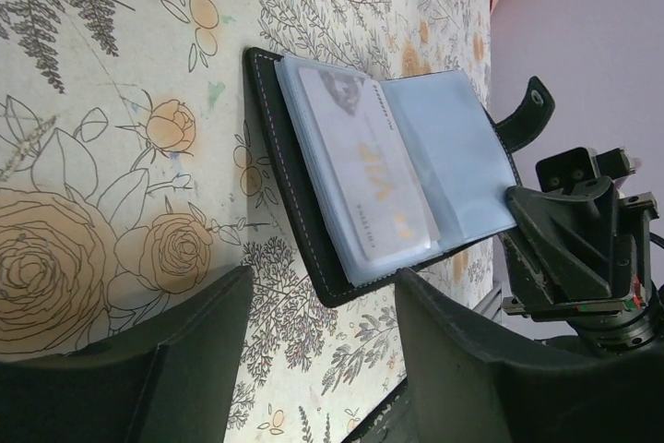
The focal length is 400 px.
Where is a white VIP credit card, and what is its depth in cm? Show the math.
Position in the image: (377, 180)
Opposite edges: (337, 72), (406, 257)
Span in pixels = √((406 − 337)² + (257 − 72)²) = 197 px
Real span ≈ 9.0 cm
Depth = focal length × real span / span in pixels = 400 × 9.0 / 197 = 18.3 cm
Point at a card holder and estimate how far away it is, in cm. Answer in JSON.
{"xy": [337, 291], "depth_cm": 15.4}
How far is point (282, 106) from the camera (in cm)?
16.0
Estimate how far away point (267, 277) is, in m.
0.164
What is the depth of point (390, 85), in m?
0.211
